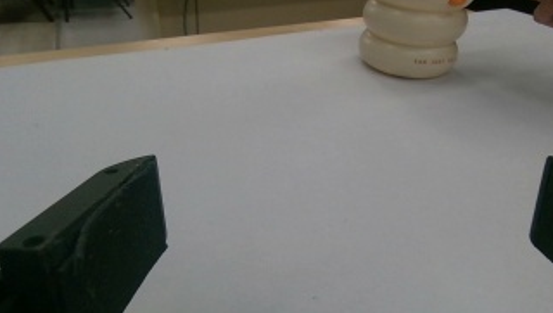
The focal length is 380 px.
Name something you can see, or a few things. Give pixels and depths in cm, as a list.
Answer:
- holder (417, 14): 33.2 cm

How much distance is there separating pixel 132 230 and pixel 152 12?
5.345 ft

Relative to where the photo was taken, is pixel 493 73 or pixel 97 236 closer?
pixel 97 236

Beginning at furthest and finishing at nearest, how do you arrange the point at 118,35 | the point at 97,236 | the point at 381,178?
the point at 118,35 → the point at 381,178 → the point at 97,236

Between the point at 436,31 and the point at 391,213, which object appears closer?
the point at 391,213

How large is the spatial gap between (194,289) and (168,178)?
0.084 m

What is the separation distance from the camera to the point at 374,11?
0.355 m

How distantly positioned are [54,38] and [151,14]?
139.1 centimetres

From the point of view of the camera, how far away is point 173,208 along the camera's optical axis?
211mm

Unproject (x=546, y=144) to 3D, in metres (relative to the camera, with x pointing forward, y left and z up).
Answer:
(0.272, -0.209, 0.009)

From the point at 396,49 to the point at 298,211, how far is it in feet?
0.727

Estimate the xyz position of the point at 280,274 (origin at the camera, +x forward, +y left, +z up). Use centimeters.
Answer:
(17.5, -0.2, -5.5)

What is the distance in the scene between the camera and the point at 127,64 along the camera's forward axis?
1.250 feet

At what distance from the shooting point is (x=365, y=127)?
0.946 ft

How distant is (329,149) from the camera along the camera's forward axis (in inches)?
10.31

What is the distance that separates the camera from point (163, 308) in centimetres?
16.0

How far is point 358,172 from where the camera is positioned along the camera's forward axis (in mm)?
241

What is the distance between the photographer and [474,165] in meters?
0.248
